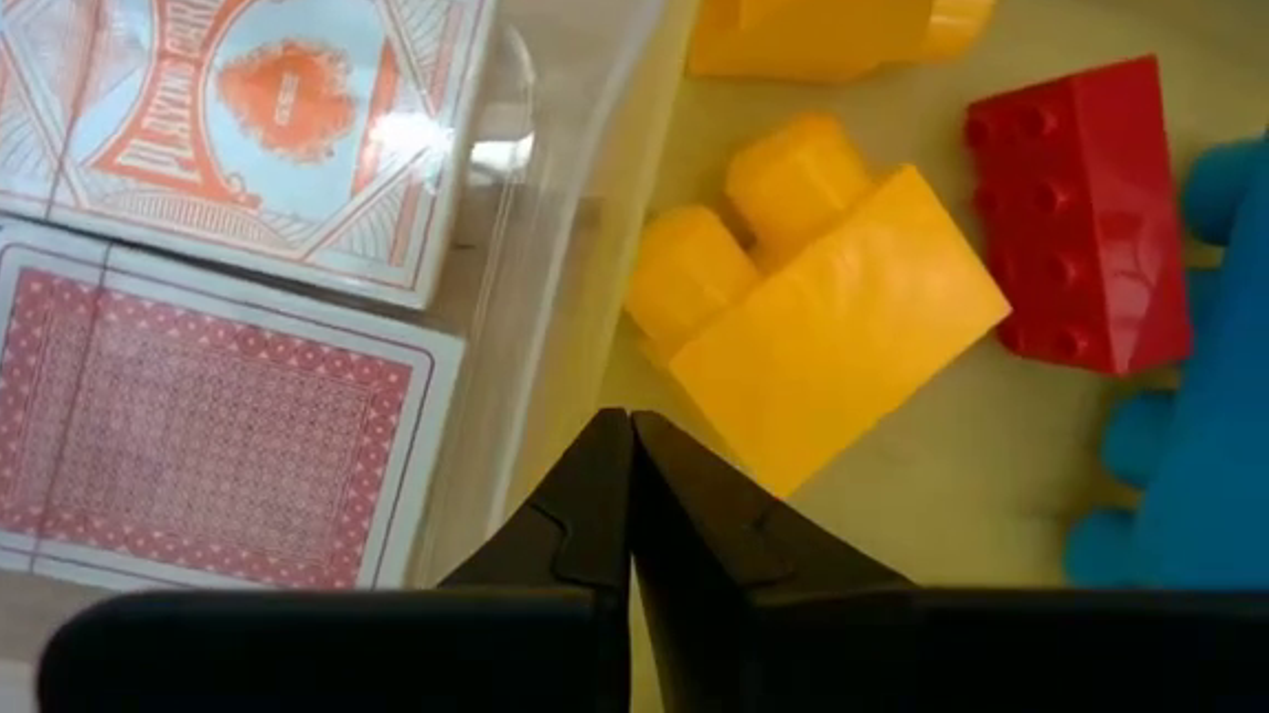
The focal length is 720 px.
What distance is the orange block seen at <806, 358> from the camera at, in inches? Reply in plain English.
In this image, the depth of the orange block seen at <806, 358> is roughly 5.4 inches.
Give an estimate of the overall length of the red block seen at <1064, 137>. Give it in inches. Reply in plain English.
Judging from the image, the red block seen at <1064, 137> is about 2.4 inches long.
